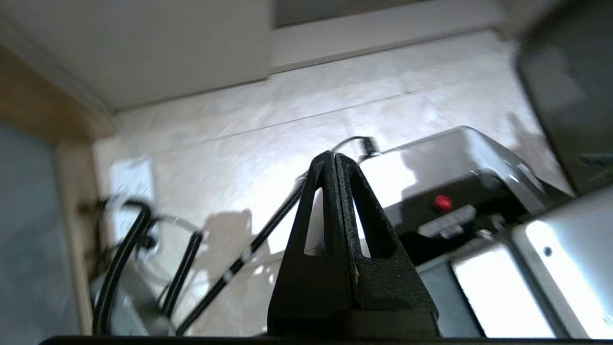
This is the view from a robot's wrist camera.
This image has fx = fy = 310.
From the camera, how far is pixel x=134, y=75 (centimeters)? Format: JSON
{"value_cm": 67.7}
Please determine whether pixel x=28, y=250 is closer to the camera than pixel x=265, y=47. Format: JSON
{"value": true}
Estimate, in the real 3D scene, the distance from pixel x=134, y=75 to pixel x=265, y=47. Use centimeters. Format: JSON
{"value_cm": 29.1}
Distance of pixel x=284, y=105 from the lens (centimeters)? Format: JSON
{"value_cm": 83.8}
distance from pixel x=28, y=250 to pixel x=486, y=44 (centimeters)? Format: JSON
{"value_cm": 122.4}
